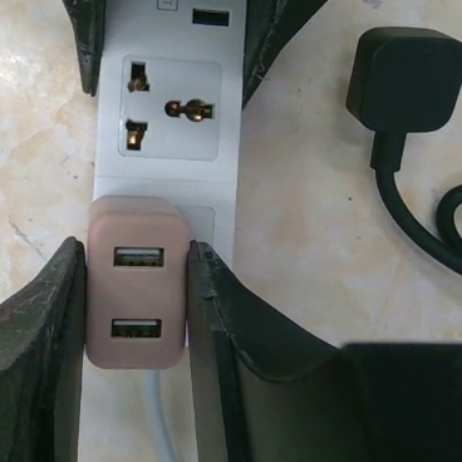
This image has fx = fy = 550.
If the plug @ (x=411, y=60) were slid sideways to the nearer side edge of the photo, which edge would it reach, right or left? right
To centre the plug in the frame, would a left or right pan of the camera help? right
